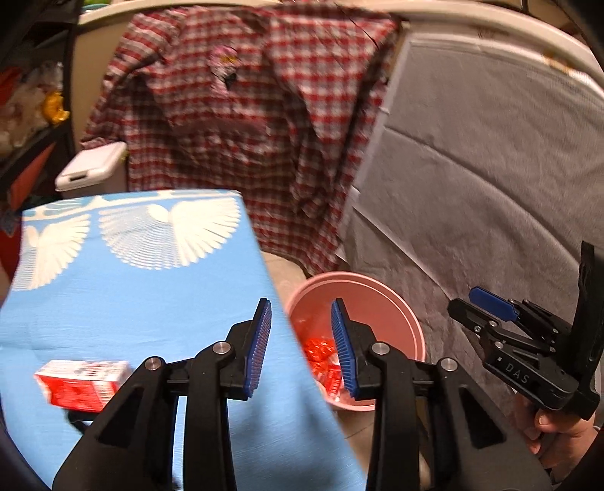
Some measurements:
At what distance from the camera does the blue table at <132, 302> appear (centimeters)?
23.4 cm
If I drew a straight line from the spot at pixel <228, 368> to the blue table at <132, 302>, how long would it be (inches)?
10.1 in
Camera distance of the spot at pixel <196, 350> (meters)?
0.217 m
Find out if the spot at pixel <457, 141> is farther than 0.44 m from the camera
no
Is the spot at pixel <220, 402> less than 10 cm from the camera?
yes
